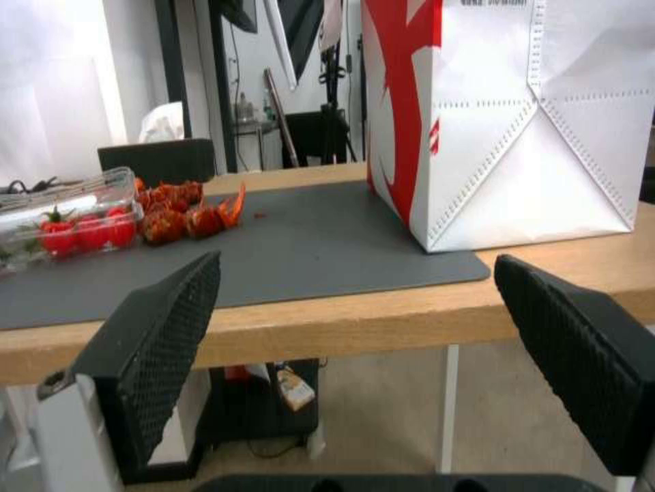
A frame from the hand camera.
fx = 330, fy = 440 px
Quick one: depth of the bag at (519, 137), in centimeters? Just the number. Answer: 27.7
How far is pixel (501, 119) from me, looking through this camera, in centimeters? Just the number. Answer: 27.3
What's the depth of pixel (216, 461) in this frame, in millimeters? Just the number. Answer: 1141
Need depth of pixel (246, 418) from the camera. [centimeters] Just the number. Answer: 120.8
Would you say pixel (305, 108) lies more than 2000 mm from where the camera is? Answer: Yes
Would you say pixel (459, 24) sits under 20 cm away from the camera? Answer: No
